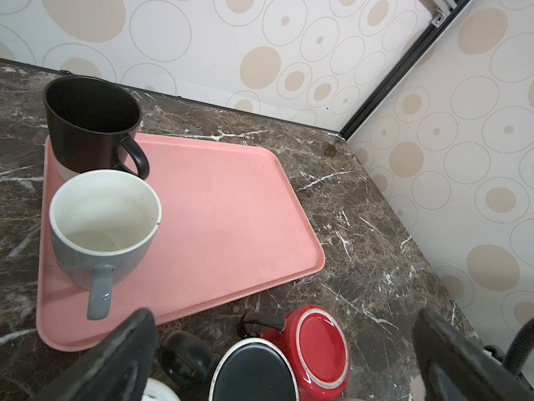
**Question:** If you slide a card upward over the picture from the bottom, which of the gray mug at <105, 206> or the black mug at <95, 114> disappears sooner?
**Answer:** the gray mug

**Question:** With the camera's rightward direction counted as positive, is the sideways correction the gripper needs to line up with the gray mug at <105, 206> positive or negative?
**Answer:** negative

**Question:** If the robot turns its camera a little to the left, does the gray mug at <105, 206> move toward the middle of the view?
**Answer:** yes

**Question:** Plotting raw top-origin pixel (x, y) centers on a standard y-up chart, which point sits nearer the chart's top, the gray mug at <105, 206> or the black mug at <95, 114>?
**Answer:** the gray mug

